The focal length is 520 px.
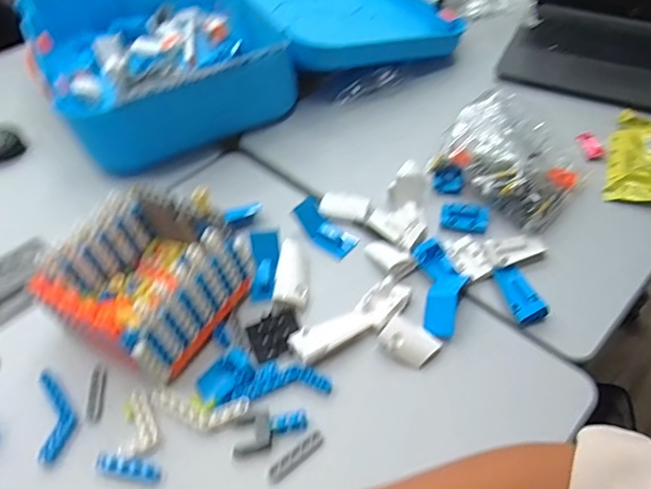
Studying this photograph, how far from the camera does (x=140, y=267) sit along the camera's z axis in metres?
0.530

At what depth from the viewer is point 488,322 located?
465mm

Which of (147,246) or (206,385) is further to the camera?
(147,246)

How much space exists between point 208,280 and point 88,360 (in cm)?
13.1

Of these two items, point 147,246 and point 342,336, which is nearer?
point 342,336

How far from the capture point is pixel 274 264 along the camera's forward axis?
1.681ft

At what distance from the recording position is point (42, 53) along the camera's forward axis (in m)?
0.736

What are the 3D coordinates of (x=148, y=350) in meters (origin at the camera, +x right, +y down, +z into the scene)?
(-0.136, 0.083, 0.419)

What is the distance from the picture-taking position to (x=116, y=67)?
797mm

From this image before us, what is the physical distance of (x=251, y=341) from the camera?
469 millimetres

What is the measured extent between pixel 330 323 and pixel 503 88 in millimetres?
440

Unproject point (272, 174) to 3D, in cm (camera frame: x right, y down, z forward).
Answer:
(-5.9, -8.2, 62.1)

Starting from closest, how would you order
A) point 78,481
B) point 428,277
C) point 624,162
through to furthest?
point 78,481 → point 428,277 → point 624,162

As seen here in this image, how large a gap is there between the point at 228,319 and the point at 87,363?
123 millimetres

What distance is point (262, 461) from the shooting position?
1.315 feet

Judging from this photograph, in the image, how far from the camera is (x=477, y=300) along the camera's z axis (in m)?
0.482

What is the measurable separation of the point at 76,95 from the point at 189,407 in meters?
0.495

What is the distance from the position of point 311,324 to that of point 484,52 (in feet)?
1.739

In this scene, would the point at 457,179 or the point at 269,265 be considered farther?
the point at 457,179

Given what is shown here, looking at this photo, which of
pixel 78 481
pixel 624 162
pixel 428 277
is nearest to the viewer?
pixel 78 481

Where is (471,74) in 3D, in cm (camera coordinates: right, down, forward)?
(21.4, -24.7, 74.2)

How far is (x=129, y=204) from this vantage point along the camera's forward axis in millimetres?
514

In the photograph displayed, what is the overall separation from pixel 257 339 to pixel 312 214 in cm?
14.8
